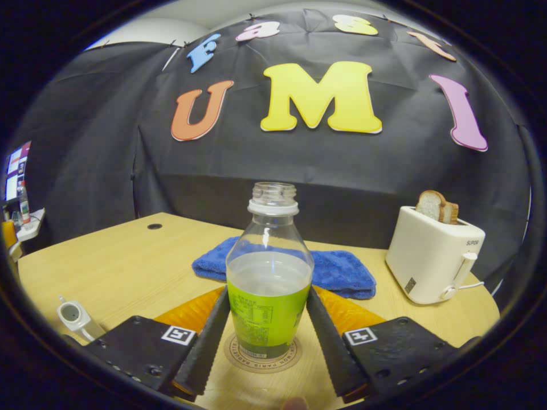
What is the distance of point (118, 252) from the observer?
33.5 cm

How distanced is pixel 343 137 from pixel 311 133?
8.9 cm

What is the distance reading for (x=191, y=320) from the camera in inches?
3.07

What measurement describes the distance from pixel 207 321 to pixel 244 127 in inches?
23.77

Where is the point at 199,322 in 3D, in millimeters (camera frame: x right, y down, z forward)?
(-43, 77, 78)

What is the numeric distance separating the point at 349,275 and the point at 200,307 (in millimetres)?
270

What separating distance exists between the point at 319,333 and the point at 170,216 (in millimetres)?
791

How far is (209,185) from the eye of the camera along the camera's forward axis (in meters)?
0.622

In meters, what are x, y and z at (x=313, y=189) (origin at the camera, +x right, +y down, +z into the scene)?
(0.108, -0.047, 0.486)

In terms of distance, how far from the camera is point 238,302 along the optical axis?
0.105 meters

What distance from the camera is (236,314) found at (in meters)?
0.111

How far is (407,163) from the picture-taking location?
1.204 feet

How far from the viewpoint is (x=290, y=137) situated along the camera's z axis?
496mm

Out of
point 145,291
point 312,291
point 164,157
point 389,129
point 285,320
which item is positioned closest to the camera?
point 285,320

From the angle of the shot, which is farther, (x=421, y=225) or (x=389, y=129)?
(x=389, y=129)

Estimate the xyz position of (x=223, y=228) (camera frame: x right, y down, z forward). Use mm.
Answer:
(-172, 91, 601)

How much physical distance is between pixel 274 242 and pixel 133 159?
116.4 centimetres

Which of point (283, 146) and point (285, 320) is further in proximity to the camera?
point (283, 146)

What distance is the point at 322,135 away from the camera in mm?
458

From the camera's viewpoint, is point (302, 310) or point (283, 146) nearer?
point (302, 310)

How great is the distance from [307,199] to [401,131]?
35.2 cm

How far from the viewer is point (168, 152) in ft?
2.376

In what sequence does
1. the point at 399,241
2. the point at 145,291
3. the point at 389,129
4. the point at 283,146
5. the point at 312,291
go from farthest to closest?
the point at 283,146 > the point at 389,129 > the point at 399,241 > the point at 145,291 > the point at 312,291
